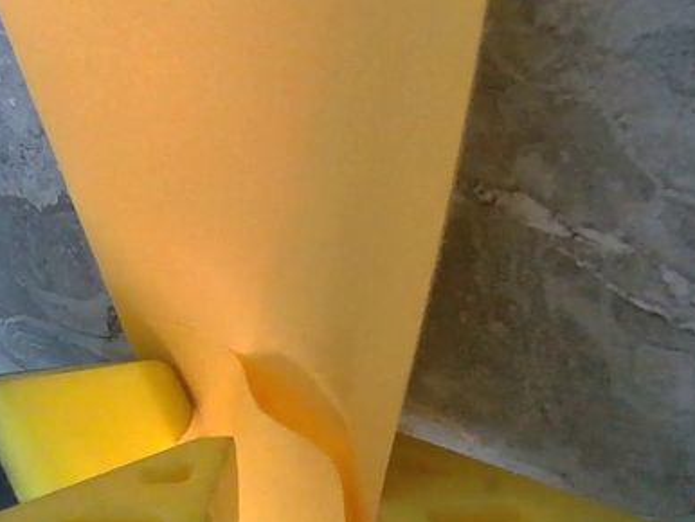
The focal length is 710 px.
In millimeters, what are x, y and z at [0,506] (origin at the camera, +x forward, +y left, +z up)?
(115, 57, -41)

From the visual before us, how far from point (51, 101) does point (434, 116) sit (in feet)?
0.26

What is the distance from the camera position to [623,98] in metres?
0.07

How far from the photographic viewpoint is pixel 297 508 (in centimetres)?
12.5

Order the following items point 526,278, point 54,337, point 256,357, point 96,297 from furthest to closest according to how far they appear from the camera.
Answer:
point 54,337 → point 96,297 → point 256,357 → point 526,278

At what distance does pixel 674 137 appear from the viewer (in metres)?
0.07

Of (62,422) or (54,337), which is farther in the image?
(54,337)

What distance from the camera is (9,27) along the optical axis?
0.404 ft

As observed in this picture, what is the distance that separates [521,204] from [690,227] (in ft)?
0.06

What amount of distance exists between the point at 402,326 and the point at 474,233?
17 mm

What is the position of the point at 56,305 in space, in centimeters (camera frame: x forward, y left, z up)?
(17.3, 7.3, -1.1)

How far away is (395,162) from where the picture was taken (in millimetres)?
88

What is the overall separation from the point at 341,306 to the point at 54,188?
82 mm

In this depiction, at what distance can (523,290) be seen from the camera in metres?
0.09

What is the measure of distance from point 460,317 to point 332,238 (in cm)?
2.1

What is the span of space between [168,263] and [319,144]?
0.152ft

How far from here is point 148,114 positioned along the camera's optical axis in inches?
4.40

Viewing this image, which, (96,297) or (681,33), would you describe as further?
(96,297)

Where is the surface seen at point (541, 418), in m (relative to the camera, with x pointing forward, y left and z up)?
(0.094, -0.024, -0.020)

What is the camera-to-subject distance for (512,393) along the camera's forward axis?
0.312ft

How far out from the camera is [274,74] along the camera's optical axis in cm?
9.3

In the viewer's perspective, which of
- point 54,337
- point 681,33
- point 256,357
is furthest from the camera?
point 54,337
